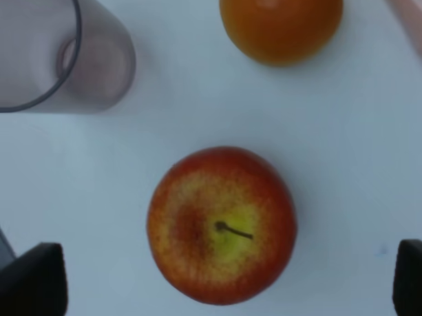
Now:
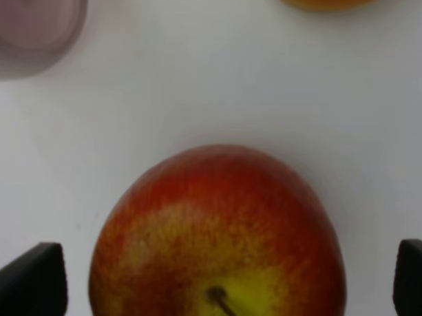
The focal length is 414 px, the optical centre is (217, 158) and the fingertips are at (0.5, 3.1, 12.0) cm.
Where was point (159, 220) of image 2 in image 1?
[187, 180]
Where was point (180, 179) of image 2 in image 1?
[197, 160]
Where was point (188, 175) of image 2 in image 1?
[201, 158]
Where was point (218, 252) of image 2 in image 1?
[221, 197]
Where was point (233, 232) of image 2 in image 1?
[228, 185]
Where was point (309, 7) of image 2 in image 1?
[269, 63]
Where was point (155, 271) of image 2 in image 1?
[186, 209]
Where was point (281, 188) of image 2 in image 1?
[253, 162]
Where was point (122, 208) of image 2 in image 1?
[165, 178]
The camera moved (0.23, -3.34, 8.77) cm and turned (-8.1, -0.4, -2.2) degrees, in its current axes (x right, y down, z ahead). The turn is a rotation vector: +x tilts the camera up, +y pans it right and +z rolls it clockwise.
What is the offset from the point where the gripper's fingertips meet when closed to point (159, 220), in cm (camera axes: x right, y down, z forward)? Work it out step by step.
Same point in image 1: (187, 180)
Lens distortion: small
Without the rotation = (187, 180) rotated by (8.1, 0.4, 2.2) degrees = (190, 120)
Shift in y = 120 - 220 = -100 px
Pixels from centre = 120 - 158 = -38 px
Depth = (focal length * move down - pixels from centre * move ahead) / shift = (414 * (-3.34) - (-38) * 8.77) / (-100) = (-1382.76 - (-333.26)) / (-100) = -1049.5 / (-100) = 10.5 cm
Right of the camera = (x - centre x) * depth / focal length = (159 - 217) * 10.5 / 414 = -1.5 cm
Down from the camera = (y - centre y) * depth / focal length = (220 - 158) * 10.5 / 414 = 1.6 cm
Offset = (right, down, depth) - fingertips = (-1.5, 1.6, 10.5) - (0.5, 3.1, 12.0) = (-2.0, -1.5, -1.5) cm
Between the fingers? no
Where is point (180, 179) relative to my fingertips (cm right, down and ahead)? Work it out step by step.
Same point in image 1: (197, 160)
Lens distortion: small
Without the rotation = (197, 160) rotated by (8.1, 0.4, 2.2) degrees = (201, 100)
Shift in y = 100 - 179 = -79 px
Pixels from centre = 100 - 158 = -58 px
Depth = (focal length * move down - pixels from centre * move ahead) / shift = (414 * (-3.34) - (-58) * 8.77) / (-79) = (-1382.76 - (-508.66)) / (-79) = -874.1 / (-79) = 11.1 cm
Right of the camera = (x - centre x) * depth / focal length = (180 - 217) * 11.1 / 414 = -1.0 cm
Down from the camera = (y - centre y) * depth / focal length = (179 - 158) * 11.1 / 414 = 0.6 cm
Offset = (right, down, depth) - fingertips = (-1.0, 0.6, 11.1) - (0.5, 3.1, 12.0) = (-1.5, -2.5, -0.9) cm
Between the fingers? no
